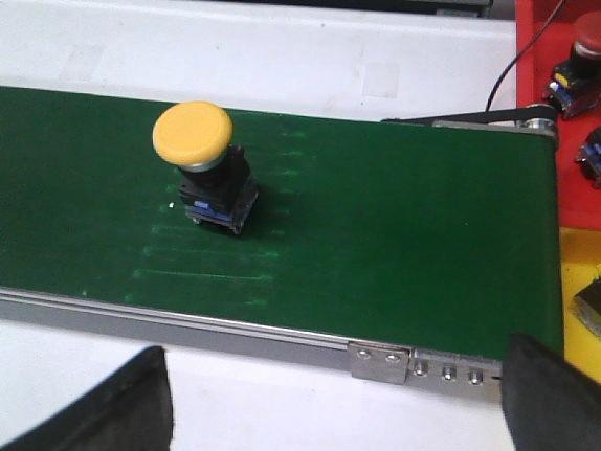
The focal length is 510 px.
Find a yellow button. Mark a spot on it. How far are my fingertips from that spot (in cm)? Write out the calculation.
Where the fingertips would meet: pixel (341, 379), depth: about 11.7 cm
Yellow button: pixel (194, 130), depth: about 24.6 cm
Forward = object depth - fingertip depth = 24.6 - 11.7 = 12.9 cm
Right of the fingertips: about -6.9 cm
Down from the fingertips: about -8.4 cm
Distance = sqrt(forward^2 + right^2 + down^2) = sqrt(12.9^2 + (-6.9)^2 + (-8.4)^2) = 16.9 cm
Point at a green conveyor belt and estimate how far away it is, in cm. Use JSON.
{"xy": [390, 232], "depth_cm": 29.9}
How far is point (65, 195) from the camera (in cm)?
32.4
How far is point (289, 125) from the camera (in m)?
0.340
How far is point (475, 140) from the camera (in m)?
0.324
